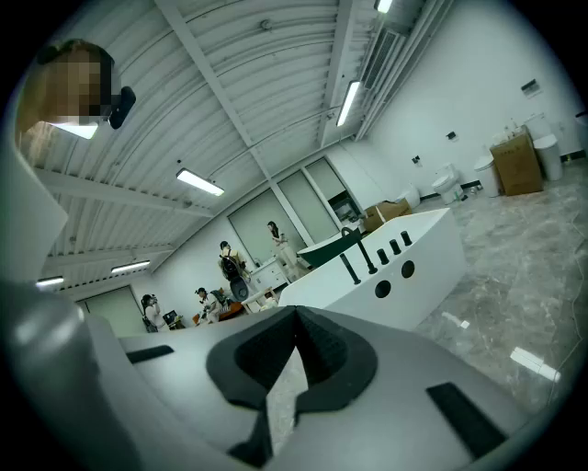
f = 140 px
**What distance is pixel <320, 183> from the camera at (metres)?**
Roughly 3.974 metres.

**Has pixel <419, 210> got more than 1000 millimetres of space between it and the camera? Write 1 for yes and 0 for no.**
1

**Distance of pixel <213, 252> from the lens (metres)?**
Roughly 3.875 metres.

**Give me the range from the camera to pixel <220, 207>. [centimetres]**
Roughly 365.9 centimetres.

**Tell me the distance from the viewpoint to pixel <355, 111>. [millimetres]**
Roughly 2711 millimetres.

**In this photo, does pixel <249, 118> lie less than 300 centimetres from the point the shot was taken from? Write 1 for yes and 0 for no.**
1

